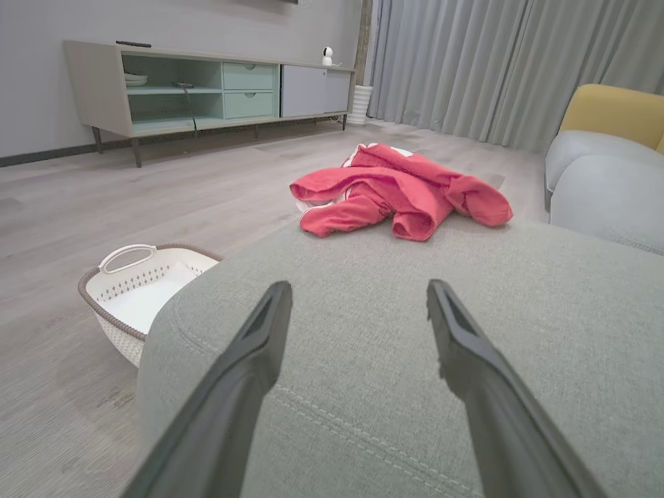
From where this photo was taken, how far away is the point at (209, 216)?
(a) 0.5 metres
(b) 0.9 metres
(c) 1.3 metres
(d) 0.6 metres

(c)

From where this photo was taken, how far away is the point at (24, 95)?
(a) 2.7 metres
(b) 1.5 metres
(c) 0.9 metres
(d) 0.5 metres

(b)

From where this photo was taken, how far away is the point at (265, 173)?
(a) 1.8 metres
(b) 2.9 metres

(a)

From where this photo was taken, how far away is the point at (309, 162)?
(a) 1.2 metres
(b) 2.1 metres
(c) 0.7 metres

(b)

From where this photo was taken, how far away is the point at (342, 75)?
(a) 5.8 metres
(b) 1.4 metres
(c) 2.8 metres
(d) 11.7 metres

(c)

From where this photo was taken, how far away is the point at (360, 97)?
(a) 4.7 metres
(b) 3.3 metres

(b)

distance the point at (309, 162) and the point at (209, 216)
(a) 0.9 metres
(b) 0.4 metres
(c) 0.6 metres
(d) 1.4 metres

(a)

